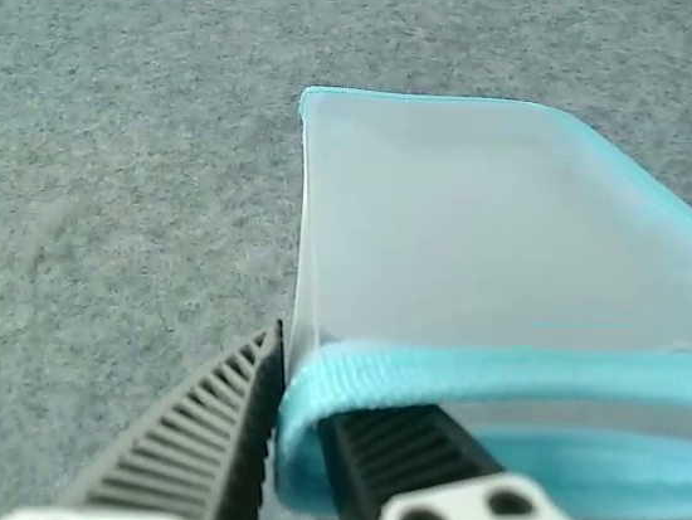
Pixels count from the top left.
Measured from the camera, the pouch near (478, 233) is 22.8 cm away.
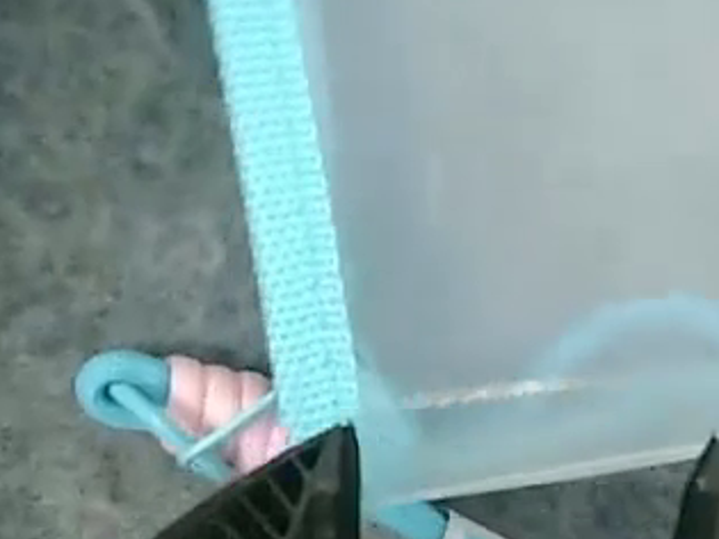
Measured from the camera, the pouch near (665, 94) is 14.8 cm away.
